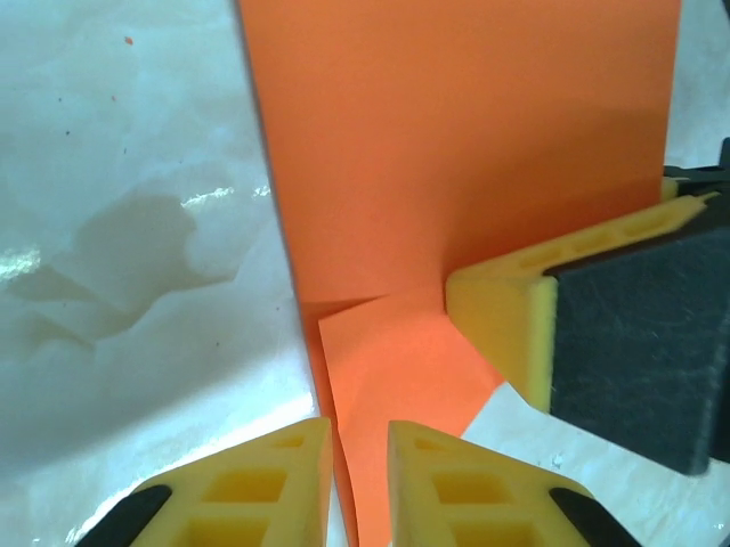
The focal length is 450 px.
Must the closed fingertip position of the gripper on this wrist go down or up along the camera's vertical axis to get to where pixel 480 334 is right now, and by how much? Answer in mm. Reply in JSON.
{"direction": "up", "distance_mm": 20}

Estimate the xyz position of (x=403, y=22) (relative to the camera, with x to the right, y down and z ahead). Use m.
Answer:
(0.013, -0.071, 0.123)

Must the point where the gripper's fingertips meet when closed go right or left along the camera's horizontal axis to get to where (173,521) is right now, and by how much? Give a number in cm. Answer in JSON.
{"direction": "left", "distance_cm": 2.4}

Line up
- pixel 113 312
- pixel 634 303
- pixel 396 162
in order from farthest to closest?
pixel 396 162, pixel 113 312, pixel 634 303

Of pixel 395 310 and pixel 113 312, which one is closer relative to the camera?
pixel 113 312

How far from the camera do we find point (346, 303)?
129 mm

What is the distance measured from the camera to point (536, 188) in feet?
0.501

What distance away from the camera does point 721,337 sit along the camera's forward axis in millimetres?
78

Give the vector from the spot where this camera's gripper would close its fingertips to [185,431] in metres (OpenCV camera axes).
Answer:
(-0.044, 0.005, 0.019)

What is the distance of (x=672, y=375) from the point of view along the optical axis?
8.4 centimetres

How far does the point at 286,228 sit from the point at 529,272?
0.200 feet

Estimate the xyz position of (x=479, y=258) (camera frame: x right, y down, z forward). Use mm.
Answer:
(40, -6, 147)

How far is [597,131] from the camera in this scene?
15.6 cm

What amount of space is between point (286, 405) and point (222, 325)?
30mm

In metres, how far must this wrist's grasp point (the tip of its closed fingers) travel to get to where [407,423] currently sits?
0.012

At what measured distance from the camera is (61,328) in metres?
0.097

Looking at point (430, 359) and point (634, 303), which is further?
point (430, 359)

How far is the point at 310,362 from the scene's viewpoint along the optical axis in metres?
0.127

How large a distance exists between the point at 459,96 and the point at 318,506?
11.7cm

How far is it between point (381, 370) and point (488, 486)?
67 mm

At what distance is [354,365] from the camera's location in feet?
0.434

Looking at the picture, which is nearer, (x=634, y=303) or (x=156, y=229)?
(x=634, y=303)

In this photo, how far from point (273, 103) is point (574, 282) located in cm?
8.1

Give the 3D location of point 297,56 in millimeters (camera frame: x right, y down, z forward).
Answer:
(-15, -55, 112)

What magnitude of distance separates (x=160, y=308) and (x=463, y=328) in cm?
7.9

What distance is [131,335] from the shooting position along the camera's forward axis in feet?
0.342

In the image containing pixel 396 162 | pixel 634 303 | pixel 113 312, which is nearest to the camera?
pixel 634 303
